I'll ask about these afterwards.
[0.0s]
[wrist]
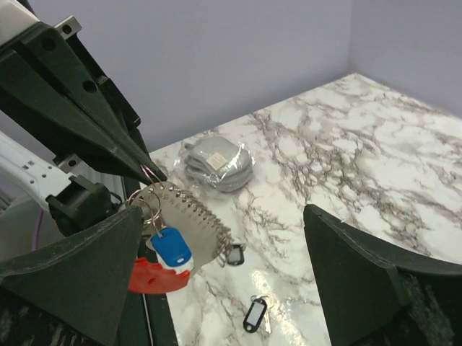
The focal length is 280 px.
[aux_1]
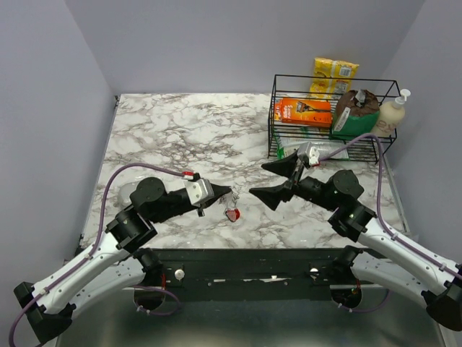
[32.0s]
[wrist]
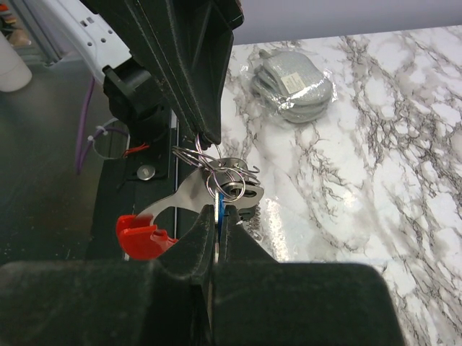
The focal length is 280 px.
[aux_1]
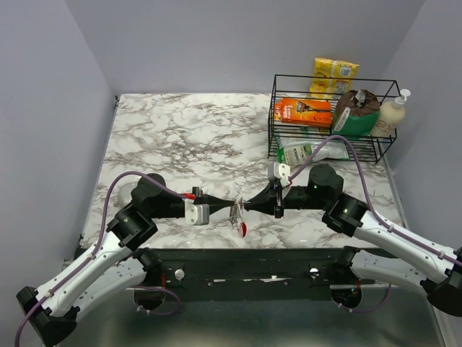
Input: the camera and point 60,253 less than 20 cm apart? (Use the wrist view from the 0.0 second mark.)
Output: Yes
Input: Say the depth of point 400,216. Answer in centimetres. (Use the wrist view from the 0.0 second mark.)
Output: Close to 47.0 cm.
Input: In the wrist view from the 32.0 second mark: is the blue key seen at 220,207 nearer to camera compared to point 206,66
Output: Yes
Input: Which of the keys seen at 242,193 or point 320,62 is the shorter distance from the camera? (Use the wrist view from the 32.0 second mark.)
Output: It's the keys seen at 242,193.
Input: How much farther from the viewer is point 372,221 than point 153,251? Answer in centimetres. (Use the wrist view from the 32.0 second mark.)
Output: Just about 22.5 cm.
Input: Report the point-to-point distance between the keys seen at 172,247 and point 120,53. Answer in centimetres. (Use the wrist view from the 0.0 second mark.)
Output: Roughly 57.5 cm.
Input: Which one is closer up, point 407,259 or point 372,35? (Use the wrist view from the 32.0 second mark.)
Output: Going with point 407,259.
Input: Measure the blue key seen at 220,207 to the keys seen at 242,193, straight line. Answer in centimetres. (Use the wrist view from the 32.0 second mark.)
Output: Just about 1.9 cm.
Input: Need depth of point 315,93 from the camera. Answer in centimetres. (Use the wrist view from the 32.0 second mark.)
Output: It's about 47.7 cm away.
